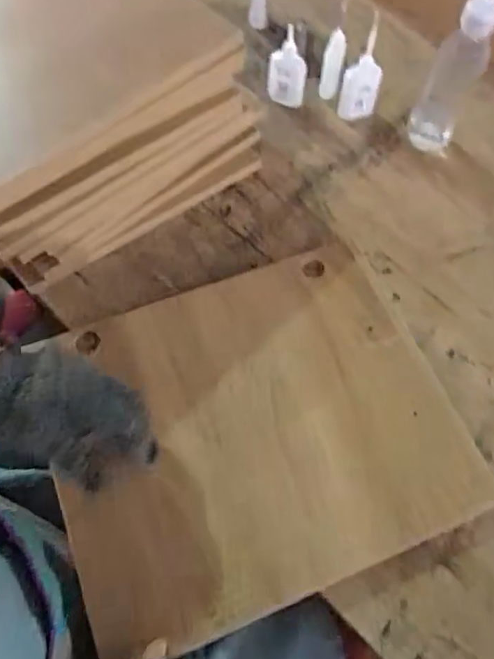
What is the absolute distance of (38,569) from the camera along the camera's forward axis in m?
0.44

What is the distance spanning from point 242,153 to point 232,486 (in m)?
0.38

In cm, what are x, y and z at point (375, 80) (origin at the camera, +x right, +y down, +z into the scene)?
(15.2, -29.4, 64.3)

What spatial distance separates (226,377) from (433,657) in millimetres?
291

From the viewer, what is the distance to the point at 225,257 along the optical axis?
60.2 cm

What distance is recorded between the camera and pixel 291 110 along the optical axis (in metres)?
0.69

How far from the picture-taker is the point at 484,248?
61.0 cm

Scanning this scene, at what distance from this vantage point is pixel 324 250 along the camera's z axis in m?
0.60

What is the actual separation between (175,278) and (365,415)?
0.24m

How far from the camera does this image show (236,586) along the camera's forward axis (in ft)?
1.47

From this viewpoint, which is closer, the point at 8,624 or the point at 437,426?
the point at 8,624

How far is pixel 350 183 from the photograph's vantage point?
64.8 centimetres

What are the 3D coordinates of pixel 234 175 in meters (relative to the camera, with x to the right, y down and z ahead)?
(-0.015, -0.179, 0.636)

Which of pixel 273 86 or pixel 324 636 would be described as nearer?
pixel 324 636

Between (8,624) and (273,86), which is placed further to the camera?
(273,86)

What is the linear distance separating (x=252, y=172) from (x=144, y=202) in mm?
135

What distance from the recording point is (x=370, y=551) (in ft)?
1.51

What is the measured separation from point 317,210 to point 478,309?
0.681ft

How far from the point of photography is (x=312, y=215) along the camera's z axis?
0.63 meters

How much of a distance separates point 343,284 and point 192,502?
268 mm

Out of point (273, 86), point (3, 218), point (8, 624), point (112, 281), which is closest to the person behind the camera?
point (8, 624)

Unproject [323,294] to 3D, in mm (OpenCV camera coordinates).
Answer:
(80, -37, 576)

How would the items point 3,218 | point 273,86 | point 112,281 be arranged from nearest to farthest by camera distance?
point 3,218
point 112,281
point 273,86
